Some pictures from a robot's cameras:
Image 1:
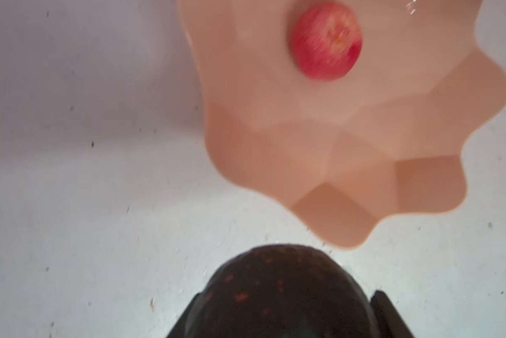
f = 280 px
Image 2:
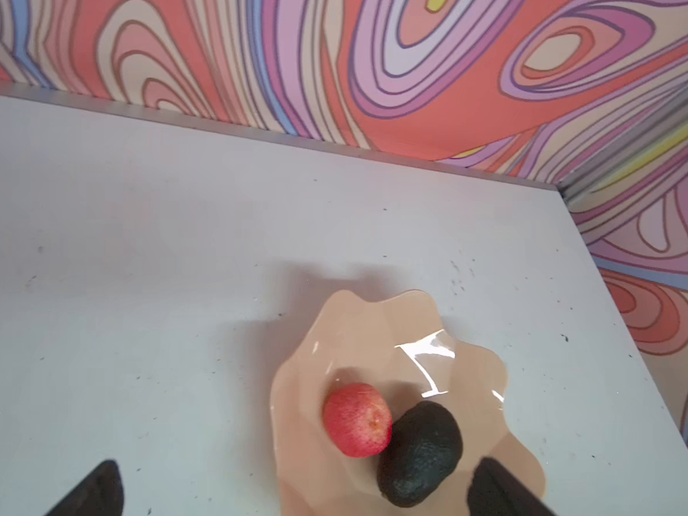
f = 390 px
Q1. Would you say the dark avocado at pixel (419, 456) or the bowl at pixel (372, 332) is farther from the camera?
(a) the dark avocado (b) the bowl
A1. (b) the bowl

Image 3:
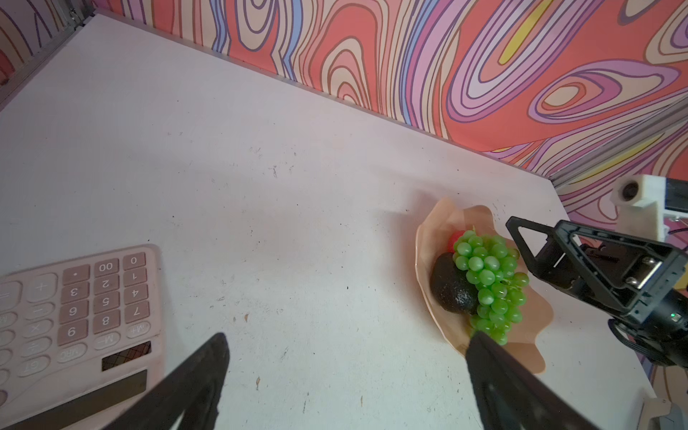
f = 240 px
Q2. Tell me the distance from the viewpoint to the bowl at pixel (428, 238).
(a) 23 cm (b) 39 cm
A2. (b) 39 cm

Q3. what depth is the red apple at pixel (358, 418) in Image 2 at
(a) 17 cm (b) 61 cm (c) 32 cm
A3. (c) 32 cm

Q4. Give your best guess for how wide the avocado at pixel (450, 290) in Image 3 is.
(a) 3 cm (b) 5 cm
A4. (b) 5 cm

